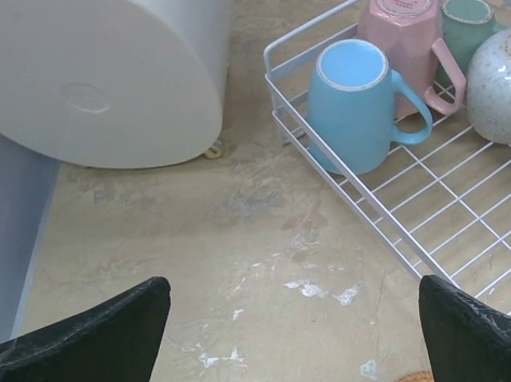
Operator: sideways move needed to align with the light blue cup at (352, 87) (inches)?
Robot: Should be 1.5 inches right.
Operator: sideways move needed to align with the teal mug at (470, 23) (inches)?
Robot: Should be 6.4 inches right.
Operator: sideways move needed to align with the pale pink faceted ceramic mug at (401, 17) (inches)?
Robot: Should be 3.2 inches right.
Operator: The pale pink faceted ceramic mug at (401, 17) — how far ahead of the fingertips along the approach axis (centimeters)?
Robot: The pale pink faceted ceramic mug at (401, 17): 27.4 centimeters.
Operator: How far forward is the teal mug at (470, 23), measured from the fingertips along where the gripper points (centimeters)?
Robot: About 33.3 centimeters, forward only.
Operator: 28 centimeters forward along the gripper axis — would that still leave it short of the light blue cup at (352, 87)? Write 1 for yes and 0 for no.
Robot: 0
